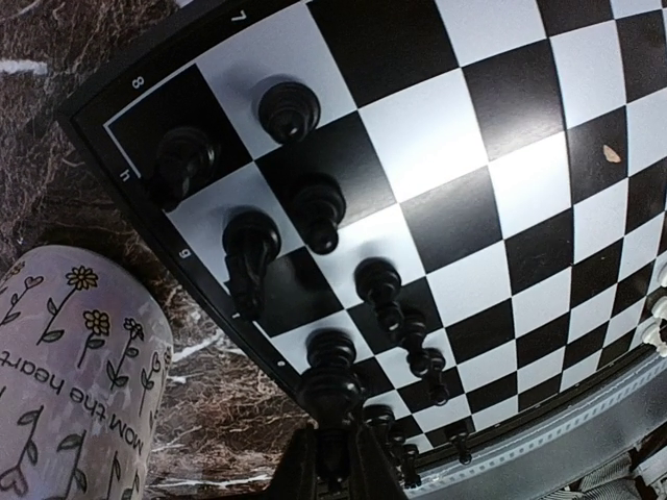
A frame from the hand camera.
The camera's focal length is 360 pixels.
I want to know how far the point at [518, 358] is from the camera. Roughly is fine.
16 cm
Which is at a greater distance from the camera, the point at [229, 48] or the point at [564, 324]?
the point at [564, 324]
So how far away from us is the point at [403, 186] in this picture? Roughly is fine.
10 cm
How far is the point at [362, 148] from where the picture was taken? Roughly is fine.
10 cm
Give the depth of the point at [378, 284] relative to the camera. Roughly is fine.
11 cm
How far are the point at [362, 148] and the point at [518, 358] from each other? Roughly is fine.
14 cm
